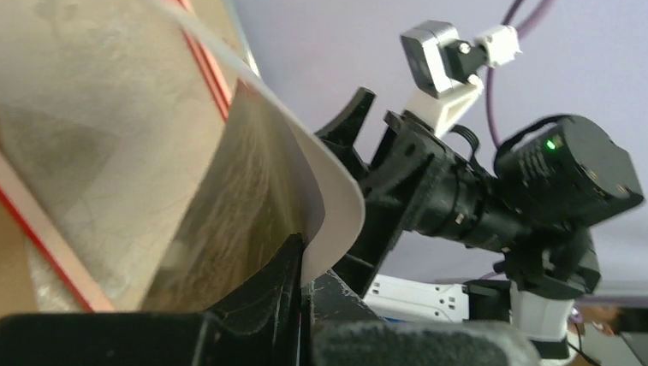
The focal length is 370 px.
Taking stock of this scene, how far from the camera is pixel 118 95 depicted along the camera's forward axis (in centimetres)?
44.1

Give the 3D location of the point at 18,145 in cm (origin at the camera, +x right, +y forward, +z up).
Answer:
(-29.2, 34.7, 3.6)

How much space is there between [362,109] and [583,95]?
447 millimetres

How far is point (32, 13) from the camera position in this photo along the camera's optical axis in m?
0.372

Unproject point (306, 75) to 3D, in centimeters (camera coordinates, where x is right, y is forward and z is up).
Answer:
(-3.4, 70.2, 20.5)

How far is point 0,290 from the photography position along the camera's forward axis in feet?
1.056

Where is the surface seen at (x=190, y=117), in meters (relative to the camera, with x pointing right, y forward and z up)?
(-0.194, 0.532, 0.095)

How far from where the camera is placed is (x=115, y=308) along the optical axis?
0.405 metres

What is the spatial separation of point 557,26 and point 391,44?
241mm

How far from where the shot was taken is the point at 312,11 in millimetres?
642

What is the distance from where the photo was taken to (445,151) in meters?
0.193

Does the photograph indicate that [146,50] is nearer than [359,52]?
Yes

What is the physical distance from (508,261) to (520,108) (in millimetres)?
386

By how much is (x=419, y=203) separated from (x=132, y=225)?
0.368 m

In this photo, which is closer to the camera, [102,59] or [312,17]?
[102,59]

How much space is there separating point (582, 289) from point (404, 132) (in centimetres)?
20.3

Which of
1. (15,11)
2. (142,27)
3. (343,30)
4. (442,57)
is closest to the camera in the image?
(442,57)

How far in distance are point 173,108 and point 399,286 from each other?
40.0 cm

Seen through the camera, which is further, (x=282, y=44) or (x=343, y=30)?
(x=282, y=44)

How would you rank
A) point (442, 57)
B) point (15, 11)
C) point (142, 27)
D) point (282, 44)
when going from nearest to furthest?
1. point (442, 57)
2. point (15, 11)
3. point (142, 27)
4. point (282, 44)

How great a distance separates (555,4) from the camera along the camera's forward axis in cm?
51.1

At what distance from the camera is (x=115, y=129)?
1.419 feet

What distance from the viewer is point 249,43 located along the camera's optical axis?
0.711 meters
